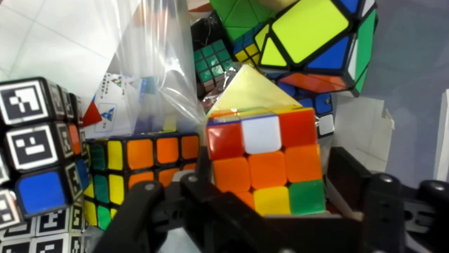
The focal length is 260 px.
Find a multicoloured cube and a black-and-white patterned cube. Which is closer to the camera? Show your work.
Multicoloured cube: pixel (267, 168), depth ≈ 12.7 cm
Black-and-white patterned cube: pixel (31, 137), depth ≈ 10.0 cm
Compare the depths: 10.0 < 12.7
Answer: black-and-white patterned cube
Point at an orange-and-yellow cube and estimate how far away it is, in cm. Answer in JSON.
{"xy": [140, 154], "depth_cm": 13.4}
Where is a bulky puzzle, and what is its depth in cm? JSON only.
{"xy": [312, 35], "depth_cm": 15.3}
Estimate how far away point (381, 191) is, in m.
0.10
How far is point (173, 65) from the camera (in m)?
0.17
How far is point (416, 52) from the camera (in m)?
0.17
